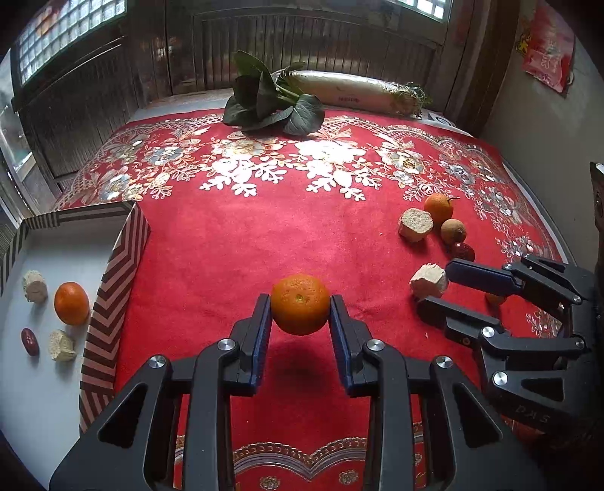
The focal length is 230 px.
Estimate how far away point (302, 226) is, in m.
0.195
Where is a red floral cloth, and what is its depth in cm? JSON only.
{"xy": [240, 212], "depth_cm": 20.0}
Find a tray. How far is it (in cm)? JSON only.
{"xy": [101, 244], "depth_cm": 16.0}
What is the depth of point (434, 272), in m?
0.145
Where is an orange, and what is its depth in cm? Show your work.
Position in the image: (298, 299)
Opposite edges: (300, 274), (300, 335)
Apparent size = 335 - 274 = 61 px
Real size ~ 3.1 cm
Distance = focal length * real size / apparent size = 230 * 3.1 / 61 = 11.7 cm
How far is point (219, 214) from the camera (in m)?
0.197
